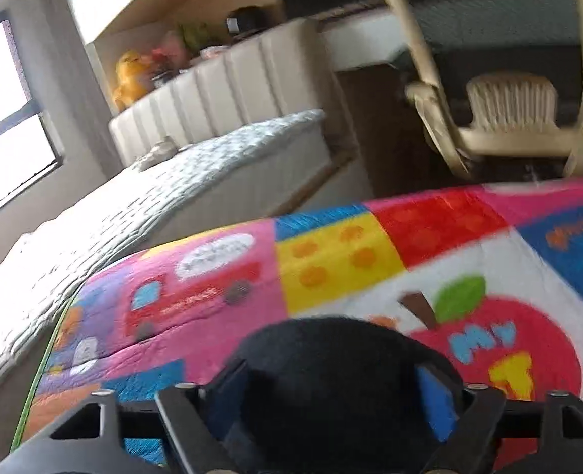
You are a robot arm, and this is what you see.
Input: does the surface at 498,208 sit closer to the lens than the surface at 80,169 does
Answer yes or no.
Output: yes
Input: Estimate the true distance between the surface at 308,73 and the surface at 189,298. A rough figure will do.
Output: approximately 1046 mm
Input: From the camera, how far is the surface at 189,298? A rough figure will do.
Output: approximately 351 mm
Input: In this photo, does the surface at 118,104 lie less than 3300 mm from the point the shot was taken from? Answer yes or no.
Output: yes
